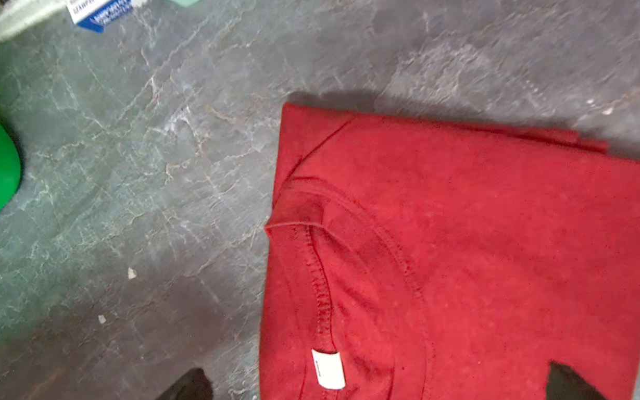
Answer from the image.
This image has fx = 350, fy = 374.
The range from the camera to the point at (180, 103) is 10 inches.
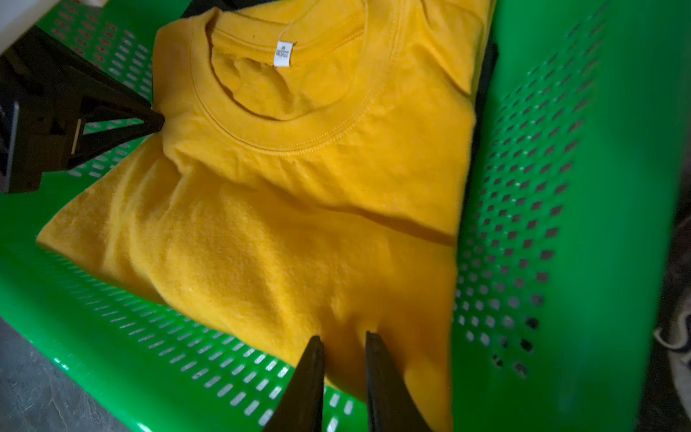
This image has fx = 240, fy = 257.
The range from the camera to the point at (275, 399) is 4 inches.
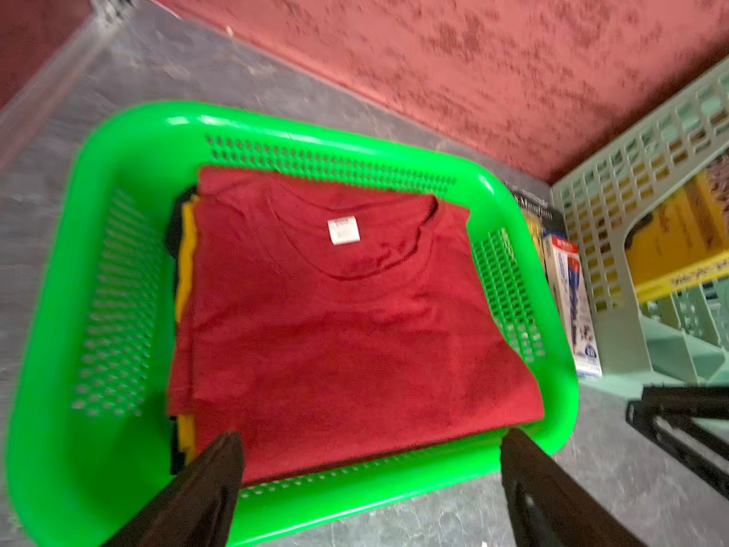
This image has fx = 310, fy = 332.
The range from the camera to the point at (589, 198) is 18 inches.
